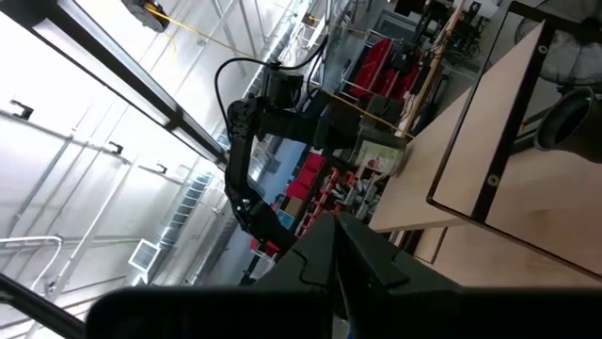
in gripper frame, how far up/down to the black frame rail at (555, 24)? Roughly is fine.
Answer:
Go 8 cm up.
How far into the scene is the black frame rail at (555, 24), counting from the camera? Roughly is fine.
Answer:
26 cm or so.
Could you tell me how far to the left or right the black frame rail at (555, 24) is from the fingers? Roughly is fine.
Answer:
21 cm to the right, roughly.
